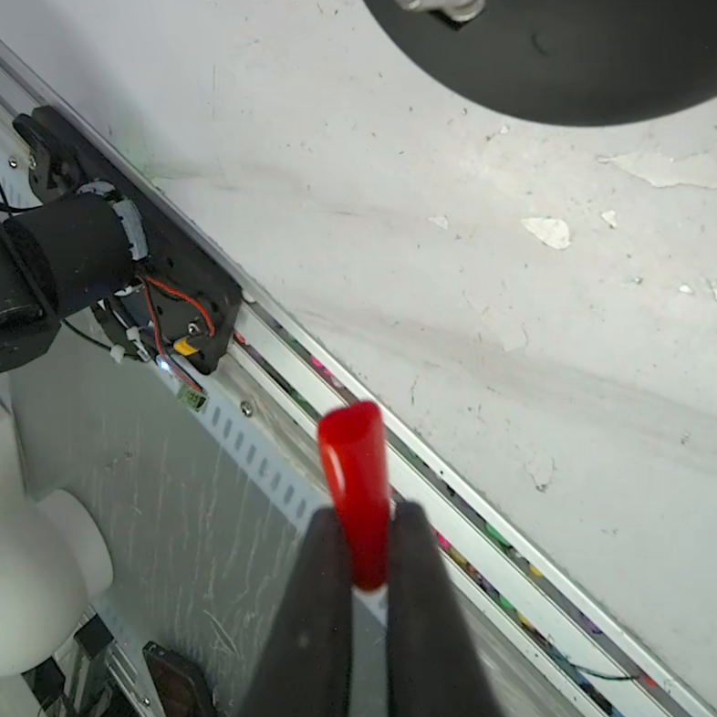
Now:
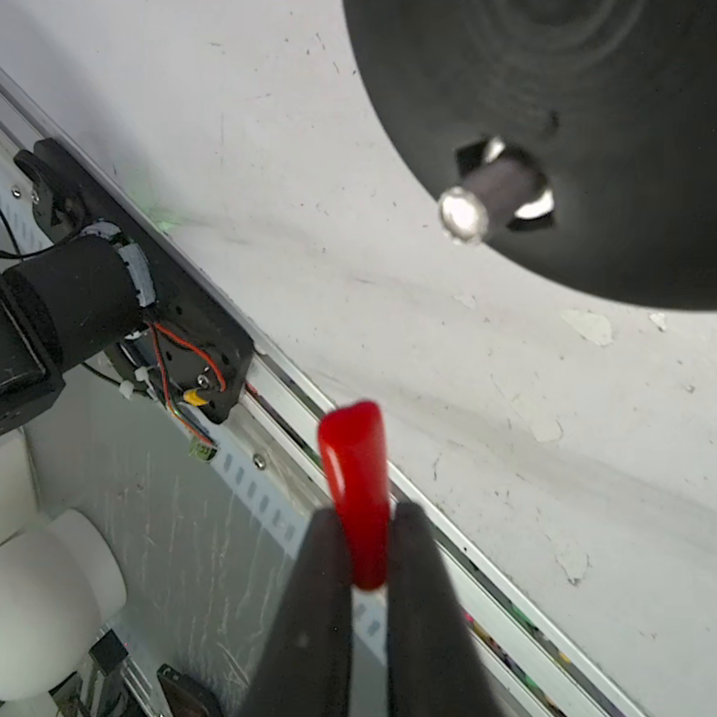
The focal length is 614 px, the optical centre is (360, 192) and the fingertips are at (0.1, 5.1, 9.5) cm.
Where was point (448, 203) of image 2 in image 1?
out of view
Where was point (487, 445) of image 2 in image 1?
[460, 361]
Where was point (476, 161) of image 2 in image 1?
out of view
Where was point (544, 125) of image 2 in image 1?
out of view
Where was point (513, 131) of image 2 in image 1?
out of view
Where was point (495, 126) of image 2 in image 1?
out of view
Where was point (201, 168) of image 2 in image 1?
[193, 120]
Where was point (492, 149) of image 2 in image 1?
out of view
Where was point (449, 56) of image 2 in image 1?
out of view
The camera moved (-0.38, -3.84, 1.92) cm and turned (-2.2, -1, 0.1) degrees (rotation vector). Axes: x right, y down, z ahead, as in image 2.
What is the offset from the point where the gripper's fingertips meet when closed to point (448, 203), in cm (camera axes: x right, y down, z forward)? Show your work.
Same point in image 1: out of view, so can't triangulate
Depth ≈ 8.1 cm
Right of the camera = (x - centre x) · depth / focal length = (448 - 360) · 8.1 / 614 = 1.2 cm
Down from the camera = (y - centre y) · depth / focal length = (203 - 192) · 8.1 / 614 = 0.1 cm
From the fingertips = (right, down, depth) - fingertips = (1.2, 0.1, 8.1) - (0.1, 5.1, 9.5) = (1.1, -5.0, -1.4) cm
Between the fingers? no
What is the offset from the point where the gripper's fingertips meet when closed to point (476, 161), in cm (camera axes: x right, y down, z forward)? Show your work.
Same point in image 1: out of view, so can't triangulate
Depth ≈ 8.8 cm
Right of the camera = (x - centre x) · depth / focal length = (476 - 360) · 8.8 / 614 = 1.7 cm
Down from the camera = (y - centre y) · depth / focal length = (161 - 192) · 8.8 / 614 = -0.4 cm
From the fingertips = (right, down, depth) - fingertips = (1.7, -0.4, 8.8) - (0.1, 5.1, 9.5) = (1.6, -5.5, -0.7) cm
Between the fingers? no
